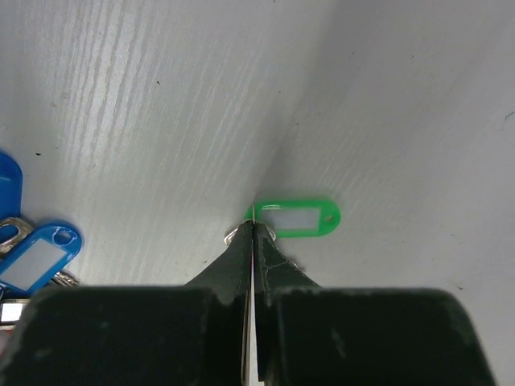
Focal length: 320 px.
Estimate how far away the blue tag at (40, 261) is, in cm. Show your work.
Physical size ~ 2.2 cm
Endpoints: (21, 241), (53, 274)
Apparent size = sqrt((53 - 21)**2 + (274 - 241)**2) = 46 px
Depth = focal length * physical size / apparent size = 320 * 2.2 / 46 = 15.3 cm
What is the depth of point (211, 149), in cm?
14.1
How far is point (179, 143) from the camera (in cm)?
13.9
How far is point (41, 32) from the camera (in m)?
0.115
